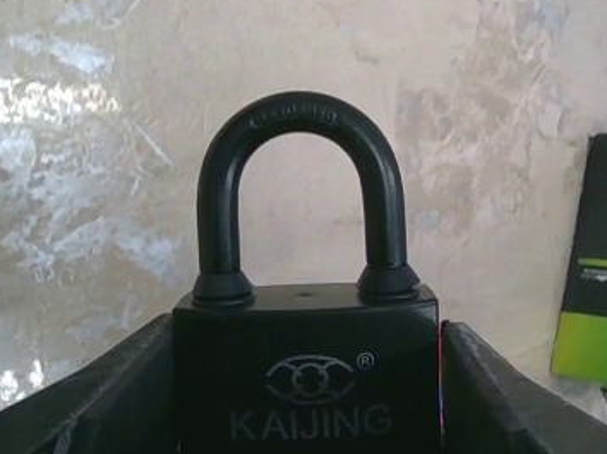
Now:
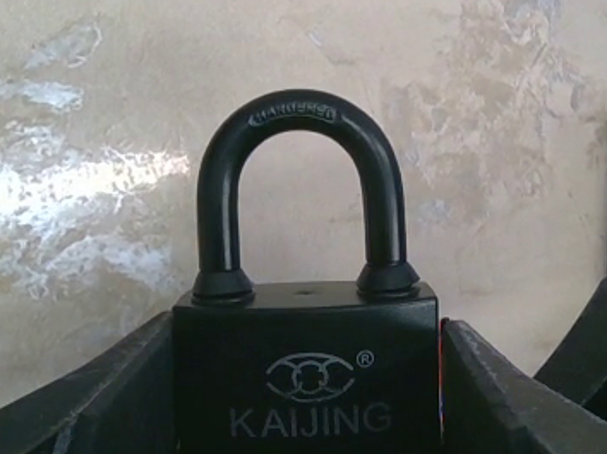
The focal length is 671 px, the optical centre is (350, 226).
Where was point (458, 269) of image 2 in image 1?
[441, 281]
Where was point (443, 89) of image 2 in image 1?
[452, 98]
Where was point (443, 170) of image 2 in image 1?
[441, 180]
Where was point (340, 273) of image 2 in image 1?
[340, 275]
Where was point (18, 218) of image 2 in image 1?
[30, 191]
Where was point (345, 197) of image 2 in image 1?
[351, 199]
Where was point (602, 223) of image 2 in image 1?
[567, 247]
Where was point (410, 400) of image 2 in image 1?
moved
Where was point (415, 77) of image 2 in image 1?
[430, 83]
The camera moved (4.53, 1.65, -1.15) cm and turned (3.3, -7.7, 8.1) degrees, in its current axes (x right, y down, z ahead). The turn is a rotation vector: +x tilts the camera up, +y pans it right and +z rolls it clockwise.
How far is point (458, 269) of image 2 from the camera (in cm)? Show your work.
Same point in image 1: (441, 281)
Lens distortion: small
With the camera's turn undone = (441, 281) rotated by (-3.3, 7.7, -8.1) degrees = (546, 302)
Disparity in x = 546 - 458 = 88 px
Pixels from centre = 546 - 350 = 196 px
Depth = (focal length * move right - pixels from centre * move ahead) / disparity = (671 * 4.53 - 196 * (-1.15)) / 88 = (3039.63 - (-225.4)) / 88 = 3265.03 / 88 = 37.1 cm
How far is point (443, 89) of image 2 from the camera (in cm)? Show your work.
Same point in image 1: (452, 98)
Lens distortion: small
With the camera's turn undone = (452, 98) rotated by (-3.3, 7.7, -8.1) degrees = (528, 115)
Disparity in x = 528 - 443 = 85 px
Pixels from centre = 528 - 350 = 178 px
Depth = (focal length * move right - pixels from centre * move ahead) / disparity = (671 * 4.53 - 178 * (-1.15)) / 85 = (3039.63 - (-204.7)) / 85 = 3244.33 / 85 = 38.2 cm
